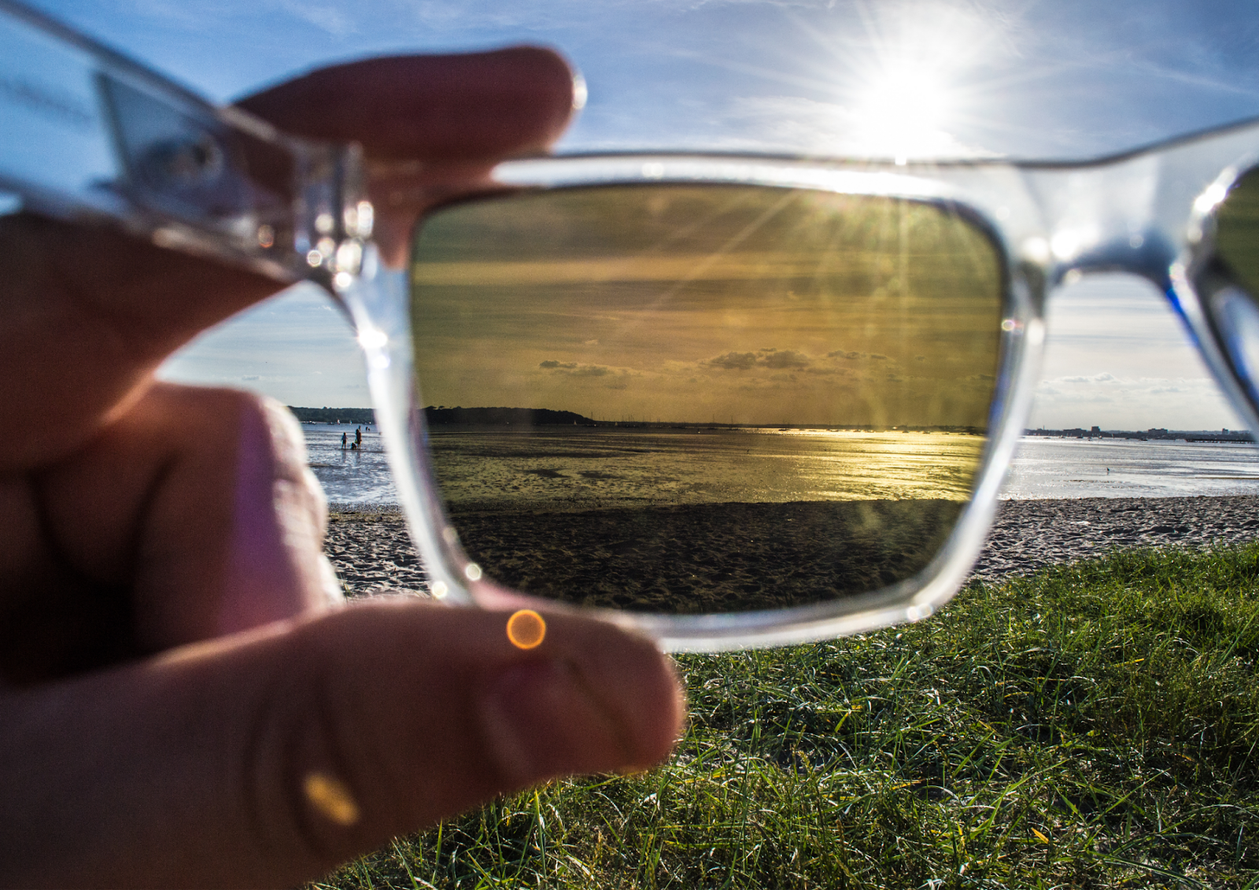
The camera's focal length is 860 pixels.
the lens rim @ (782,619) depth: 7.8 centimeters
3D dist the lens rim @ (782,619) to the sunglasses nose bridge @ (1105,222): 4.8 centimeters
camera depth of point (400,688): 5.6 centimeters
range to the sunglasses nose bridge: 8.1 centimeters
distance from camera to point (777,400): 8.7 centimeters
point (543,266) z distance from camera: 7.8 centimeters
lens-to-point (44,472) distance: 7.2 centimeters
